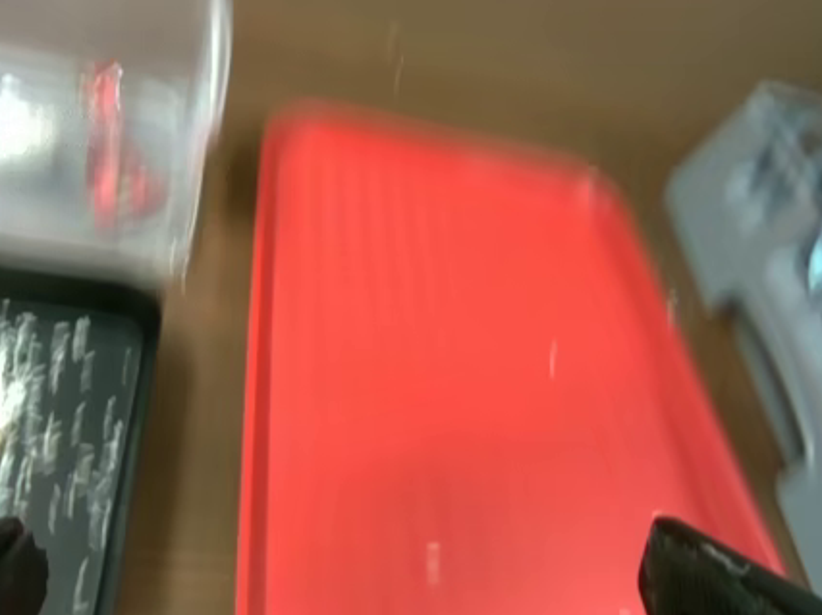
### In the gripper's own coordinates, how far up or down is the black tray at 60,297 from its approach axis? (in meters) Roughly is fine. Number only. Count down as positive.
0.06

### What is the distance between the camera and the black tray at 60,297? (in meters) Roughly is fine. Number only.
0.33

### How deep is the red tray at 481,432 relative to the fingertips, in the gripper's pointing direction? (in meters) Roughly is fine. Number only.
0.22

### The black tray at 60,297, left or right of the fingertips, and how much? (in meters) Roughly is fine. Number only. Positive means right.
-0.15

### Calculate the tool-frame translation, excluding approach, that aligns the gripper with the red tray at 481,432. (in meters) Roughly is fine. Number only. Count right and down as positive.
[0.08, 0.14]

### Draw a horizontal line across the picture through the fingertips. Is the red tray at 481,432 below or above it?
above

